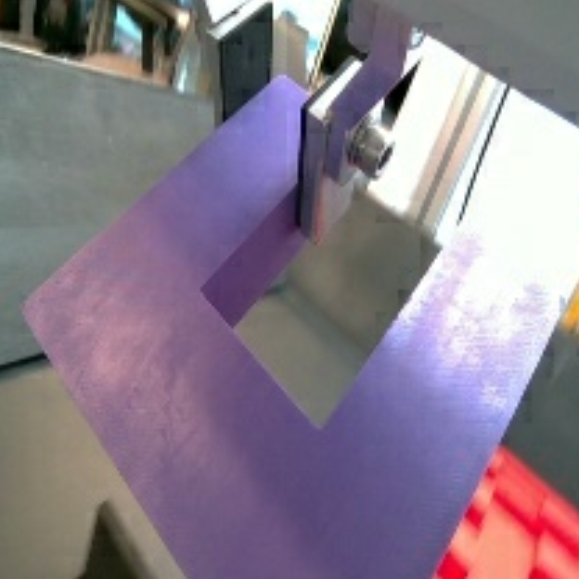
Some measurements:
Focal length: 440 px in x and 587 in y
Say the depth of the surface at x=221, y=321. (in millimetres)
156 millimetres

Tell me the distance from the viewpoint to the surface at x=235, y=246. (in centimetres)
17.0 centimetres

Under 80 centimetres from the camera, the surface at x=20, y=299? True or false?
True

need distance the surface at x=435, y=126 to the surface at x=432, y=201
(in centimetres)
8.7 centimetres

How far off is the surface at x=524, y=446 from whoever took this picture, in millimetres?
509 millimetres

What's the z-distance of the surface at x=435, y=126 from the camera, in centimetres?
63.3 centimetres

